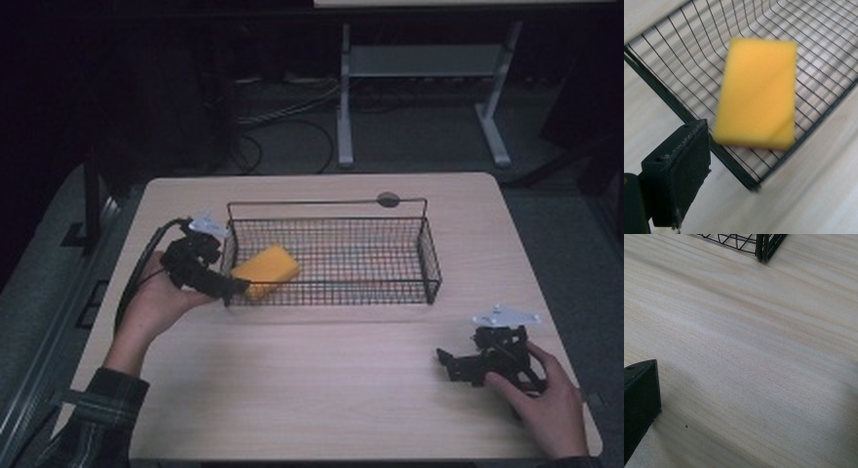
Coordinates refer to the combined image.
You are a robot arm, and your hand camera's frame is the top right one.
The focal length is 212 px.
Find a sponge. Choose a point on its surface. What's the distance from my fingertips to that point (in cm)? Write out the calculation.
Where the fingertips would meet: pixel (789, 131), depth ≈ 11.4 cm
Sponge: pixel (757, 92), depth ≈ 19.4 cm
Forward = object depth - fingertip depth = 19.4 - 11.4 = 8.0 cm
Right of the fingertips ≈ -2.3 cm
Down from the fingertips ≈ -3.0 cm
Distance = √(forward² + right² + down²) = √(8.0² + (-2.3)² + (-3.0)²) = 8.8 cm
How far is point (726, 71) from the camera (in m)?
0.20
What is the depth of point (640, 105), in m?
0.23
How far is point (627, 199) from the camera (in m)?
0.05
